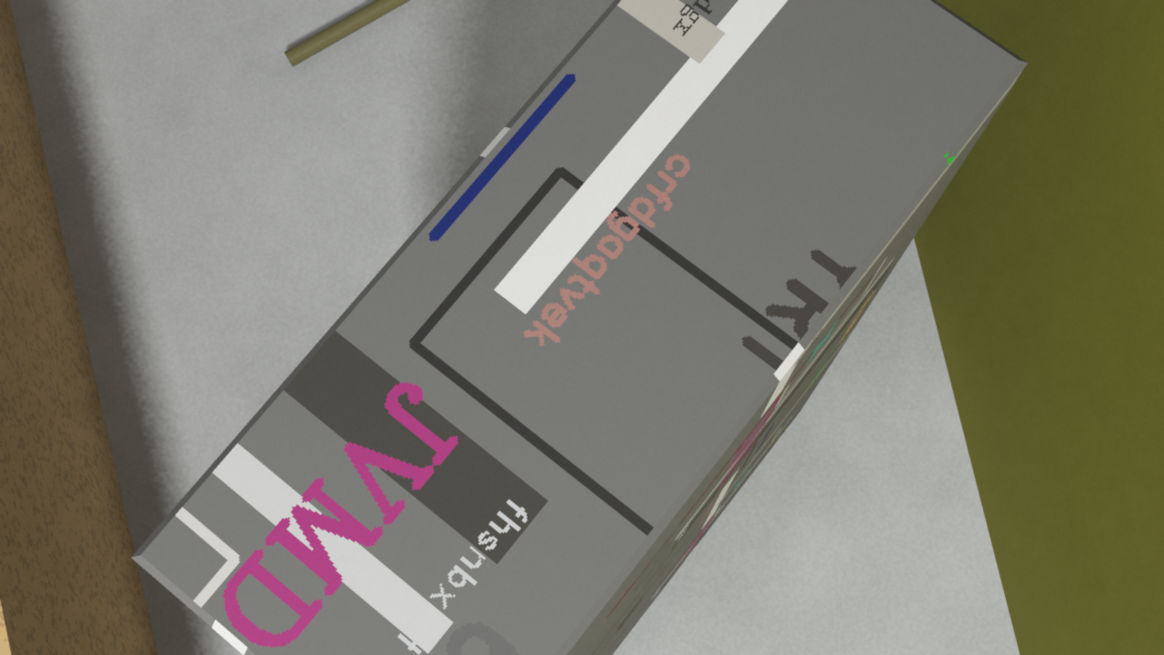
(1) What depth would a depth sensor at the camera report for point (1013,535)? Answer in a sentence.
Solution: From where the picture was taken, point (1013,535) is about 278 mm away.
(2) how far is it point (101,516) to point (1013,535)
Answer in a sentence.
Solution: Going straight from point (101,516) to point (1013,535) covers 182 mm.
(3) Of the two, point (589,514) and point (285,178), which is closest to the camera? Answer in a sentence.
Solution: Of point (589,514) and point (285,178), the lower depth value goes to point (589,514).
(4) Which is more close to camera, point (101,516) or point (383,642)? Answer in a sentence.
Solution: Between point (101,516) and point (383,642), the one more in the foreground is point (383,642).
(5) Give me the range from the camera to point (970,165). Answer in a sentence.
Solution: From where the picture was taken, point (970,165) is about 263 mm away.
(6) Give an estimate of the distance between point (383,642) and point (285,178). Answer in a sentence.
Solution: Between point (383,642) and point (285,178), the distance is 210 mm.
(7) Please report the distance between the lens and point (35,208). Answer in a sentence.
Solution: The image puts point (35,208) at a depth of 301 mm.
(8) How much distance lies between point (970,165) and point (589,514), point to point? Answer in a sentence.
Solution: A string stretched from point (970,165) to point (589,514) would measure 163 mm.
